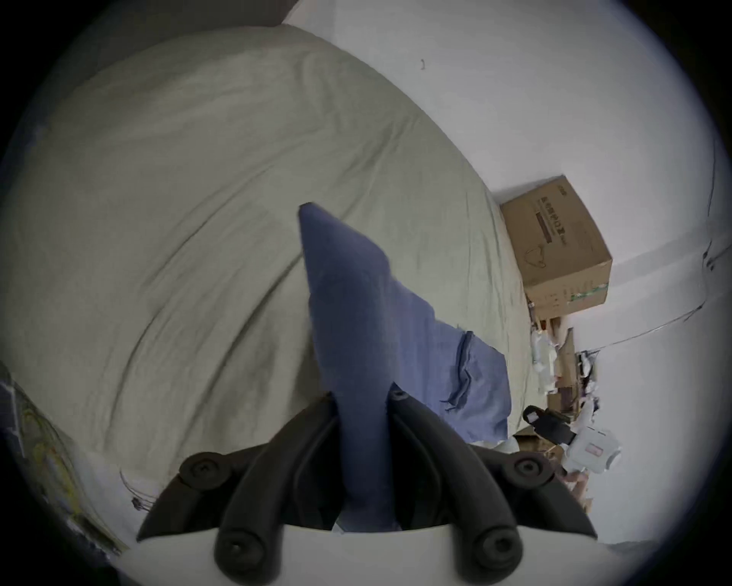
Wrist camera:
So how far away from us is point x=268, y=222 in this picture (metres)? Around 0.161 metres
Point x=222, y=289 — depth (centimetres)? Around 12.6 centimetres
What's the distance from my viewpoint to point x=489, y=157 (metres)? Around 0.868 metres
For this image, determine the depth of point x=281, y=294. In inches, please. Around 6.0 inches
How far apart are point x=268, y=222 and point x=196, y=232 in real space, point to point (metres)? Around 0.060 metres
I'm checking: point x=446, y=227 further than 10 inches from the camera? Yes
